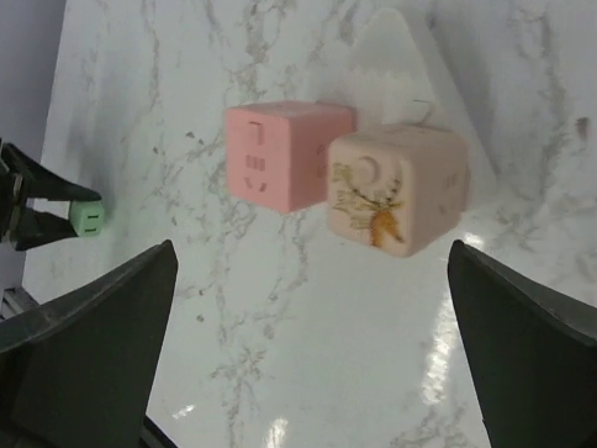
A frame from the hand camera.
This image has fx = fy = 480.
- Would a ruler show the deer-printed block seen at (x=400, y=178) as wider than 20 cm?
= No.
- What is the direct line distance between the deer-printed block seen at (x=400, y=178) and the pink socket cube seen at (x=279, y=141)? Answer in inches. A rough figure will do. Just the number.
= 3
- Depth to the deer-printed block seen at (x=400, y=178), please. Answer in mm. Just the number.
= 231
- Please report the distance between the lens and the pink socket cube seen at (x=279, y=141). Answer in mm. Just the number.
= 281
